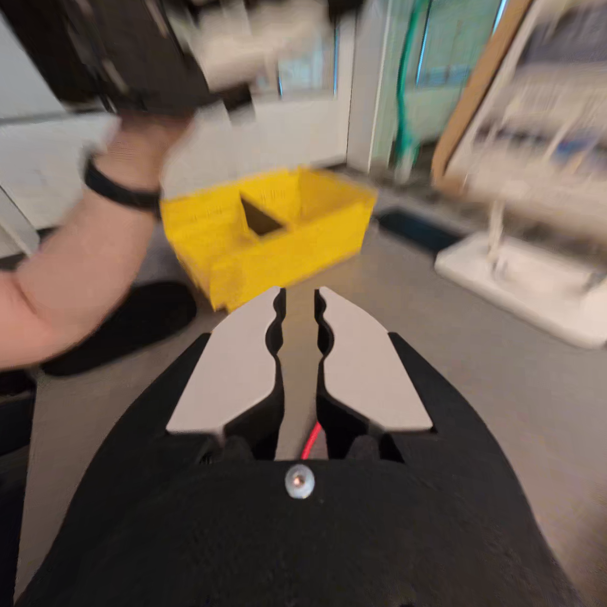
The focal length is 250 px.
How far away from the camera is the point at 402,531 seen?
0.044m

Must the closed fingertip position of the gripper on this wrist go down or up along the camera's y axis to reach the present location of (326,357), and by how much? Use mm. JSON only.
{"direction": "down", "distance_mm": 24}

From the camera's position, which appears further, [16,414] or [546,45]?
[16,414]

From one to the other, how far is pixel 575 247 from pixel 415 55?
397.0 centimetres

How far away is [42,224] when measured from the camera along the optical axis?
207.1 cm

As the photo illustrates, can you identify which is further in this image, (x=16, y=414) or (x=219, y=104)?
(x=16, y=414)

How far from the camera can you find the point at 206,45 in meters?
0.158

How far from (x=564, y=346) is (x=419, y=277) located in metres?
0.189

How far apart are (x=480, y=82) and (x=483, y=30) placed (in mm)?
5383

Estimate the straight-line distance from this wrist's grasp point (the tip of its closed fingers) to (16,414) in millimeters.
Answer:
526

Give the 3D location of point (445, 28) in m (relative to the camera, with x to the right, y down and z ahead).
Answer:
(1.834, -3.540, 3.280)

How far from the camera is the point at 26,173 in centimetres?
187.2

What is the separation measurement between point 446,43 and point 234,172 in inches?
135.45

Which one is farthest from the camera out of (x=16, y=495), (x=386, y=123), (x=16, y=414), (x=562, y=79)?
(x=386, y=123)

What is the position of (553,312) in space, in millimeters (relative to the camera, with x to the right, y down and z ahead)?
(333, 12, 339)

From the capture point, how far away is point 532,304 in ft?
1.150

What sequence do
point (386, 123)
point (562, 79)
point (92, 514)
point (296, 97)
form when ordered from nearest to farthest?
1. point (92, 514)
2. point (562, 79)
3. point (296, 97)
4. point (386, 123)

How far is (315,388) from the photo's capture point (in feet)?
0.906

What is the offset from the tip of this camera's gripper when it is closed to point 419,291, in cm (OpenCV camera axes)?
(17.6, -1.1, 23.9)

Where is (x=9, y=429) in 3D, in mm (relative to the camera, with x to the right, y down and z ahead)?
(-433, 186, 376)

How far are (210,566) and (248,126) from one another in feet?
10.344

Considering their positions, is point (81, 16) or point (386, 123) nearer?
point (81, 16)

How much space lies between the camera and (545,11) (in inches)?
10.46

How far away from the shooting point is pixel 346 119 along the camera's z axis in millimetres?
3107

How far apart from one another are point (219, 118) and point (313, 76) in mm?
1147

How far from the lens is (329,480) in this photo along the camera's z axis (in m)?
0.050

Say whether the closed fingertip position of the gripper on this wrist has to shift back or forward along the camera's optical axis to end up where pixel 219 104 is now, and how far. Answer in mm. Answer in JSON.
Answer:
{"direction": "forward", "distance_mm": 27}
